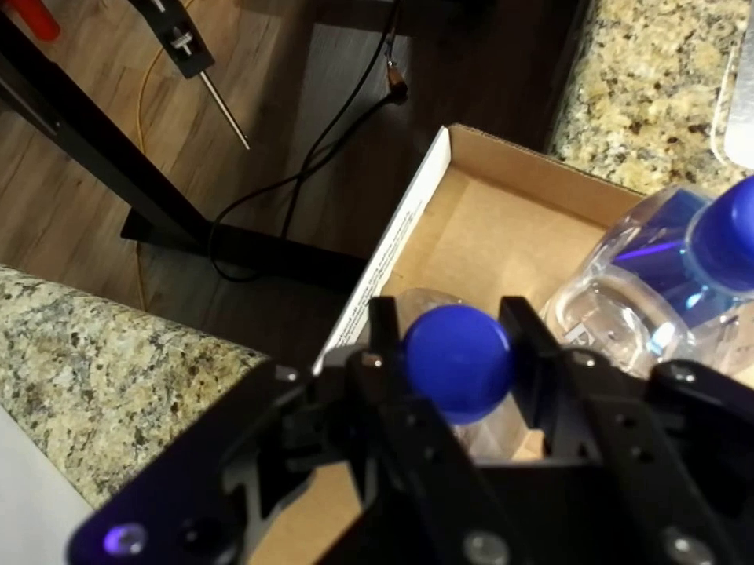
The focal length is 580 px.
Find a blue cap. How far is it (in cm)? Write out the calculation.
Location: (457, 350)
Edge pixels: (417, 319), (502, 398)
Size in pixels = √((502 - 417)² + (398 - 319)²) = 116 px
True size ≈ 3.0 cm
Distance = focal length · true size / size in pixels = 580 · 3.0 / 116 = 15.0 cm
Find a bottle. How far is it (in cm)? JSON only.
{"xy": [687, 287], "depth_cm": 18.1}
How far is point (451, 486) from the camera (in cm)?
8.1
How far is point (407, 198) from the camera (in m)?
0.32
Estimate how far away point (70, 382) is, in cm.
35.5
